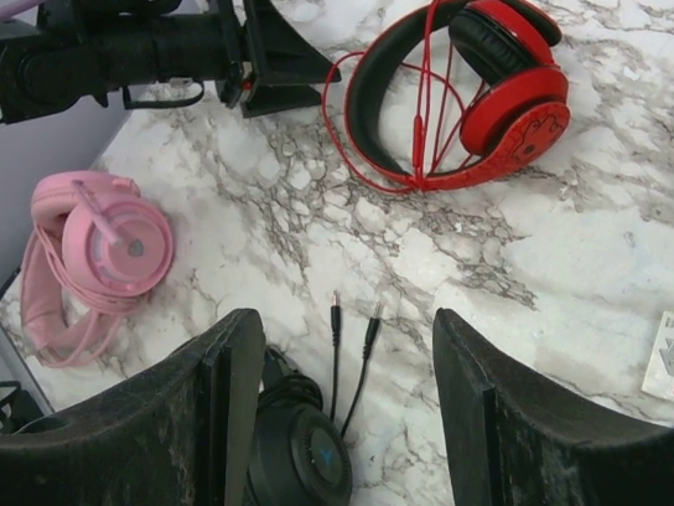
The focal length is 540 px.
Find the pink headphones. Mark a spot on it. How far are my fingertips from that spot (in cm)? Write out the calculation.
Where the fingertips would meet: at (345, 319), depth ~ 14.9 cm
Pink headphones: at (100, 238), depth ~ 49.5 cm
Ahead = object depth - fingertip depth = 49.5 - 14.9 = 34.6 cm
Right of the fingertips ~ -23.9 cm
Down from the fingertips ~ -3.0 cm
Straight-line distance = sqrt(ahead**2 + right**2 + down**2) = sqrt(34.6**2 + (-23.9)**2 + (-3.0)**2) = 42.2 cm
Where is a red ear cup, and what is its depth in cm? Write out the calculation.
Pixel: (538, 86)
Edges: (461, 139), (562, 75)
Apparent size = sqrt((562 - 461)**2 + (139 - 75)**2) = 120 px
Real size ~ 8.2 cm
Depth = focal length * real size / apparent size = 540 * 8.2 / 120 = 36.9 cm
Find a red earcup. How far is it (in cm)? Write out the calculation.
Pixel: (491, 6)
Edges: (481, 0), (553, 57)
Apparent size = sqrt((553 - 481)**2 + (57 - 0)**2) = 92 px
Real size ~ 6.8 cm
Depth = focal length * real size / apparent size = 540 * 6.8 / 92 = 39.9 cm
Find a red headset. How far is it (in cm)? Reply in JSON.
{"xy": [513, 123], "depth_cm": 37.2}
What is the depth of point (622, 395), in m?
0.36
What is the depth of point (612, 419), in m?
0.07
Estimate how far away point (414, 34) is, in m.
0.48
